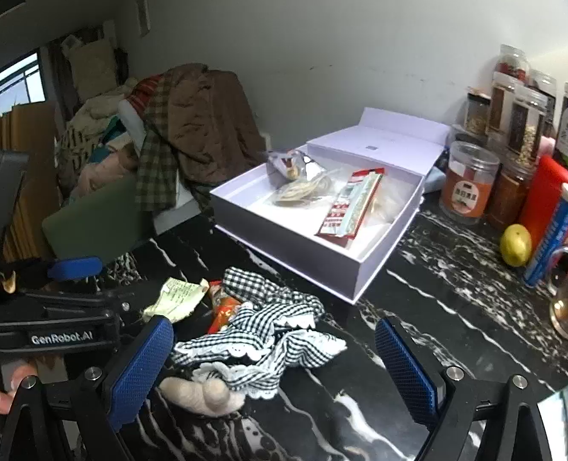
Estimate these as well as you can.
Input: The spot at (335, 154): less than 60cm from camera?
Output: Yes
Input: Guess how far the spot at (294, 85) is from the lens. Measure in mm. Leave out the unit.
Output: 761
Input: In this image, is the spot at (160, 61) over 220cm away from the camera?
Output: No
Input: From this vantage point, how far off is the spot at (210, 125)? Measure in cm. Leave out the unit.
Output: 80.8
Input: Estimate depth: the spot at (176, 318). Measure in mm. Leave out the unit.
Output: 231
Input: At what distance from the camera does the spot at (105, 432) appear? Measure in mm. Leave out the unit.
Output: 40
